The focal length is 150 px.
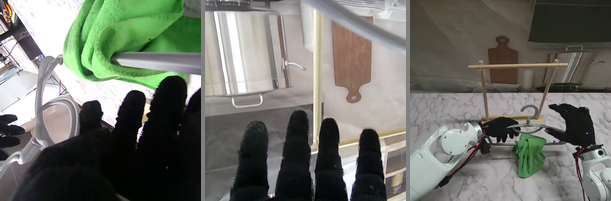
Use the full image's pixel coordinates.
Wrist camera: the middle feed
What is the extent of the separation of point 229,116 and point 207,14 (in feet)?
0.941

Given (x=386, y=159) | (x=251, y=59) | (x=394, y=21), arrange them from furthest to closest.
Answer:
(x=386, y=159) > (x=394, y=21) > (x=251, y=59)

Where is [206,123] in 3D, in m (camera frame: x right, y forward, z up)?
(-0.289, 0.494, -0.069)

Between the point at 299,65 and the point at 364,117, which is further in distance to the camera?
the point at 364,117

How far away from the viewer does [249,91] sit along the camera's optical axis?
1.623 ft

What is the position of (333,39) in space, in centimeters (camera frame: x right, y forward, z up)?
(9.7, 50.9, 20.5)

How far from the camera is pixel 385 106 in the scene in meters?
0.598

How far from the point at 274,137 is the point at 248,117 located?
0.102 meters

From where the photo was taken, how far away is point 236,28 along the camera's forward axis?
47.0cm

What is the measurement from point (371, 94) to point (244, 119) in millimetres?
462

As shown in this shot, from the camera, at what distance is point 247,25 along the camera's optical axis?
471mm

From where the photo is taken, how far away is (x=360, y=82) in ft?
1.807

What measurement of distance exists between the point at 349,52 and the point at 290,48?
0.205 meters

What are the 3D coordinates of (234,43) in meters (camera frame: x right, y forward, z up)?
(-0.202, 0.475, 0.165)

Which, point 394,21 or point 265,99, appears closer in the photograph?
point 265,99

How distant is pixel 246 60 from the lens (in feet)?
1.585

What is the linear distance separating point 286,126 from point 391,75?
0.456 meters

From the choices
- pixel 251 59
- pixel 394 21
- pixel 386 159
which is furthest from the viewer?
pixel 386 159

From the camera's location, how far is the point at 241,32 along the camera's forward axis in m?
0.473

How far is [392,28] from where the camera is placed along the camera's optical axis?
555mm

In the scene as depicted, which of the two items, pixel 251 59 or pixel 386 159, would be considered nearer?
pixel 251 59

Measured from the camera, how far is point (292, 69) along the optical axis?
0.501 m

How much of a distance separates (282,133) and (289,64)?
0.226m
